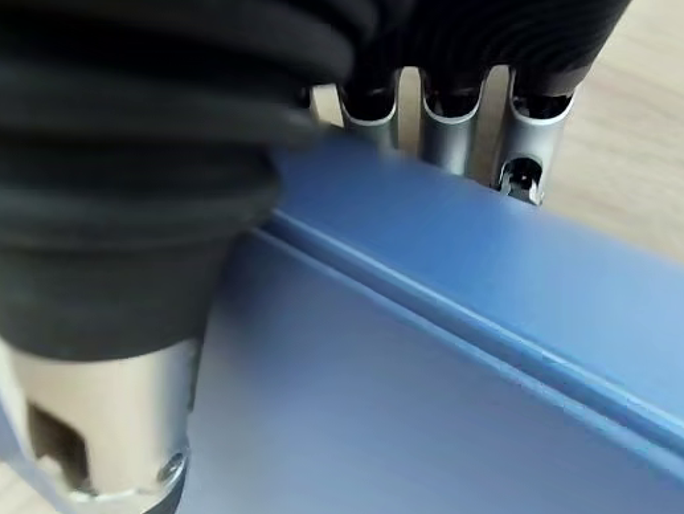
Quick sanity check: the spot at (95, 160) more than 10 centimetres out from the camera? Yes or no?
Answer: No.
Quick sanity check: the spot at (552, 492) more than 10 centimetres out from the camera? Yes or no?
Answer: No.
Quick sanity check: the spot at (613, 333) more than 2.9 centimetres out from the camera? Yes or no?
Answer: Yes.
Quick sanity check: the spot at (363, 427) more than 16 centimetres out from the camera? Yes or no?
Answer: No.
Quick sanity check: the spot at (623, 500) more than 11 centimetres out from the camera? Yes or no?
Answer: No.
